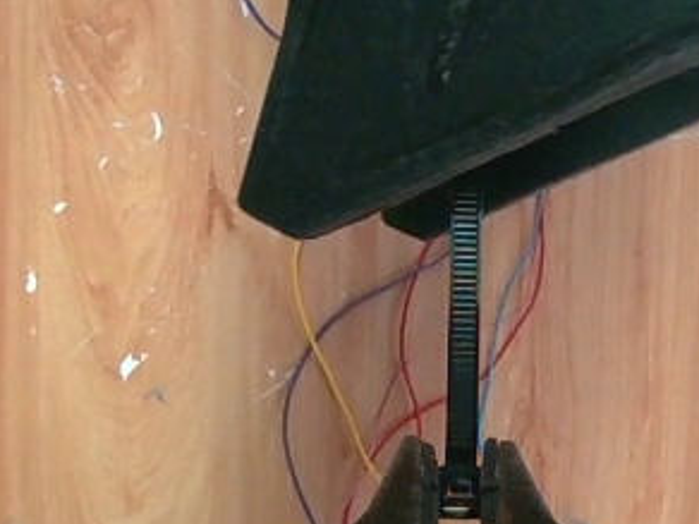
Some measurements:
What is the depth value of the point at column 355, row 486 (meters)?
0.390 meters
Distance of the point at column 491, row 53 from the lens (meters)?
0.121 meters
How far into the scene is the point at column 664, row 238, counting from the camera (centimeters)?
49.0 centimeters
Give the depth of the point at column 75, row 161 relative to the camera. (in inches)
12.8 inches
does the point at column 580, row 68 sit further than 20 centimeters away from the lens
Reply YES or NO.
NO
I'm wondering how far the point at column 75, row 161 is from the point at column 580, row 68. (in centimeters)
24.1 centimeters
